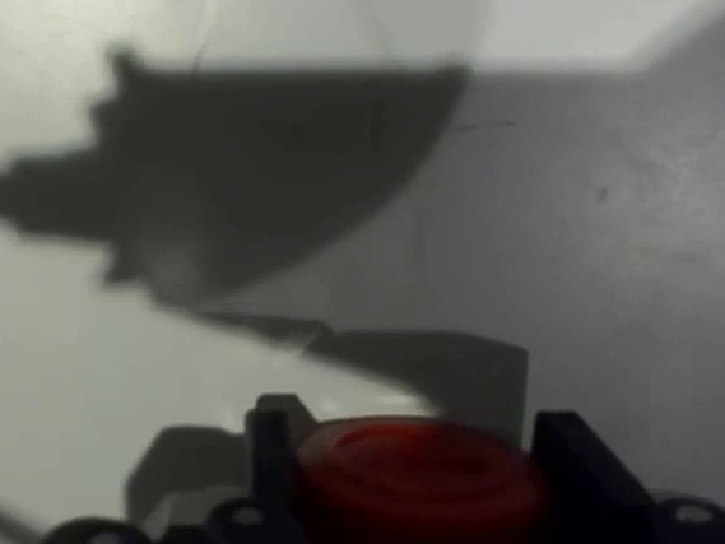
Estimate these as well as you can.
Determine the distance from pixel x=193, y=208 to pixel x=145, y=390. Use centimetres. Tell me briefly.
Answer: A straight line from pixel x=193, y=208 to pixel x=145, y=390 would be 3.7 centimetres long.
Distance from camera to pixel x=145, y=390: does it exceed 8 centimetres? True or false?
Answer: True
What's the distance to pixel x=396, y=73 from the camera position? Use centimetres. Tell me briefly.
Answer: Pixel x=396, y=73 appears at a camera distance of 16.9 centimetres.
